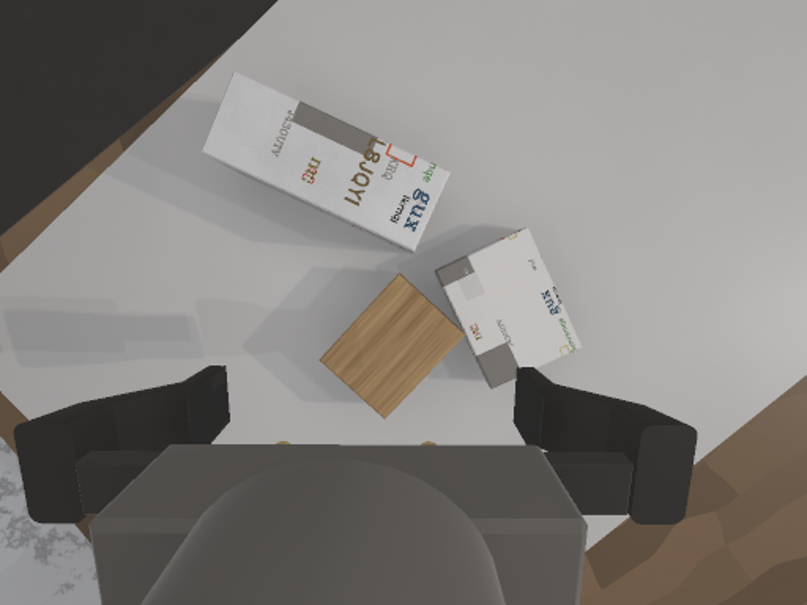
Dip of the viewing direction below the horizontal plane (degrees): 85
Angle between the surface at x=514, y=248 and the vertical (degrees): 90
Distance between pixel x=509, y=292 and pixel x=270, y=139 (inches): 5.3
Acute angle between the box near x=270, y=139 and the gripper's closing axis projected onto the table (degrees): 24
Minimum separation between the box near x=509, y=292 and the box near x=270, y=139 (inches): 0.6
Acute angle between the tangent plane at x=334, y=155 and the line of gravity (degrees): 90
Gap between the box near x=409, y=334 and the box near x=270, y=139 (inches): 0.5
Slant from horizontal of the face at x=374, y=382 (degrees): 0
